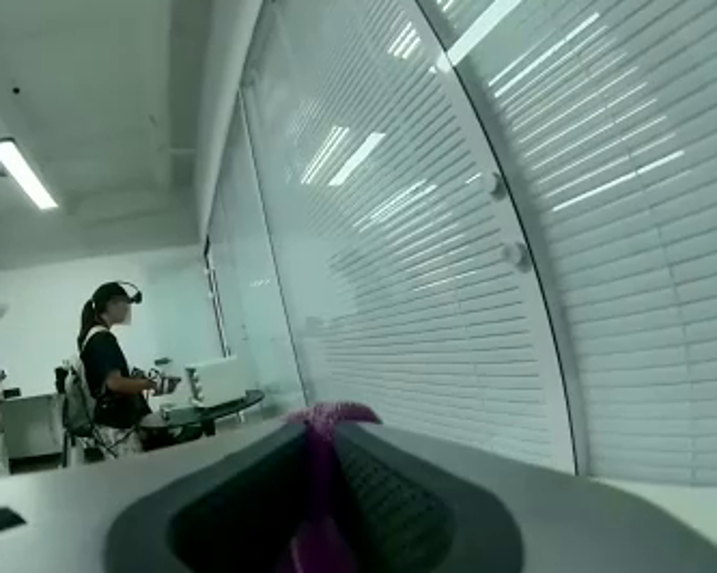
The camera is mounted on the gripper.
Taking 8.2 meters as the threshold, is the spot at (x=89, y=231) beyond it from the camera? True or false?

false

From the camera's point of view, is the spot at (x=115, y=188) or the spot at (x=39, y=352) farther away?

the spot at (x=115, y=188)

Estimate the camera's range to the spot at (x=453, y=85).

0.46 meters

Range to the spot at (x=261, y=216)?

1.46 meters

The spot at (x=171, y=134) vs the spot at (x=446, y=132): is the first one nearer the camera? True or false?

false

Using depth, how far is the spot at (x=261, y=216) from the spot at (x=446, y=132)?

1.13 meters

